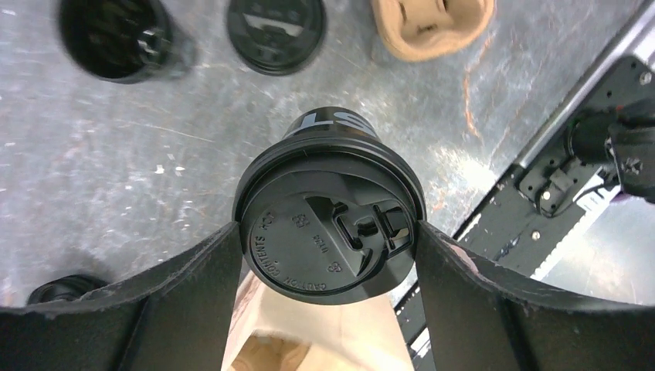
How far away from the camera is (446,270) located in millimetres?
103

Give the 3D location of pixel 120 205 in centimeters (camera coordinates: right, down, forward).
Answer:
(-26.7, 2.3, 41.7)

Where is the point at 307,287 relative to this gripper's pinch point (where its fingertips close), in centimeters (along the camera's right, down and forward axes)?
(-1.0, 2.8, 0.4)

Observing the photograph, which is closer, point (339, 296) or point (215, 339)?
point (215, 339)

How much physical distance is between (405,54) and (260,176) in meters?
0.24

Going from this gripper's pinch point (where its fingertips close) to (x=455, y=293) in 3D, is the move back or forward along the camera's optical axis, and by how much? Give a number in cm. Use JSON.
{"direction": "back", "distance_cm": 5.3}

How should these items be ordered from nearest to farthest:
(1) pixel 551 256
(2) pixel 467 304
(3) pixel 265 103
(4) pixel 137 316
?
(4) pixel 137 316
(2) pixel 467 304
(3) pixel 265 103
(1) pixel 551 256

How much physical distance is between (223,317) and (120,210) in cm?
38.0

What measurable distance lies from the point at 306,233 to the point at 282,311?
0.274ft

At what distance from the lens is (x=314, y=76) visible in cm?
39.1

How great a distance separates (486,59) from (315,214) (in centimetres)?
35.2

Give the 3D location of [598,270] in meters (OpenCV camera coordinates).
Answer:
(0.357, 0.112, 0.445)

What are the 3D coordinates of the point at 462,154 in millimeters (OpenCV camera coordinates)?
(160, -39, 412)

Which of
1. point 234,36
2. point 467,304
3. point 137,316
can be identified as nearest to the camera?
point 137,316

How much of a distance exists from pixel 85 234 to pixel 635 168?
609mm

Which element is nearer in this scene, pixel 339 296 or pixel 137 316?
pixel 137 316

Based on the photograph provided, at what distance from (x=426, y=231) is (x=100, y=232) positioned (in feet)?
1.47

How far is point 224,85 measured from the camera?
391 mm

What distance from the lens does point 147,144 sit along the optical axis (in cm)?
40.3

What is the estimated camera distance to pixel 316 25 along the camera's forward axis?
0.28m

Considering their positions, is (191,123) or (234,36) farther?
(191,123)

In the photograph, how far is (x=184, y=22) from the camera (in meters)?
0.38

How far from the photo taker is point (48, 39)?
1.239ft

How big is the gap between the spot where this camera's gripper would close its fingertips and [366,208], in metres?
0.02

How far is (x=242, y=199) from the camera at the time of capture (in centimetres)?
14.7

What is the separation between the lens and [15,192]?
41.1 centimetres

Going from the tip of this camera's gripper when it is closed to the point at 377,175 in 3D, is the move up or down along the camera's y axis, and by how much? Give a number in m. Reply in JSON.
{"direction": "up", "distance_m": 0.023}
